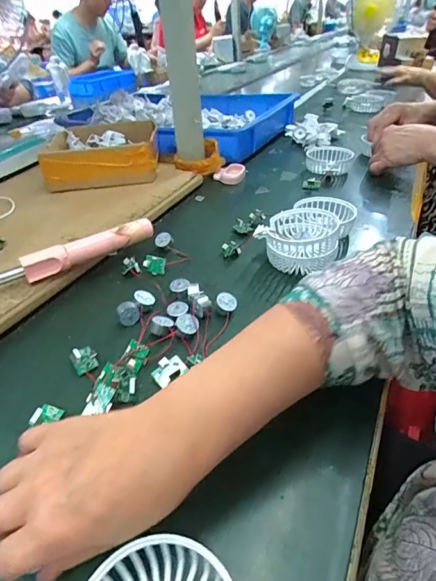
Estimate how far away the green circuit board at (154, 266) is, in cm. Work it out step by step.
Opposite edges: (142, 265), (166, 265)
Physical size: about 3.1 cm
Size in pixels = 166 - 142 = 24 px
Focal length: about 390 px
Depth = focal length * physical size / size in pixels = 390 * 3.1 / 24 = 50.4 cm
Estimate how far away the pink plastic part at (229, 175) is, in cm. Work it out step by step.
Opposite edges: (213, 180), (244, 166)
Physical size: about 6.7 cm
Size in pixels = sqrt((244 - 213)^2 + (180 - 166)^2) = 34 px
Depth = focal length * physical size / size in pixels = 390 * 6.7 / 34 = 76.9 cm
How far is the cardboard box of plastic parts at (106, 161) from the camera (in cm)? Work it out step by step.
Opposite edges: (38, 162), (158, 150)
Physical size: about 23.0 cm
Size in pixels = sqrt((158 - 38)^2 + (162 - 150)^2) = 121 px
Depth = focal length * physical size / size in pixels = 390 * 23.0 / 121 = 74.1 cm
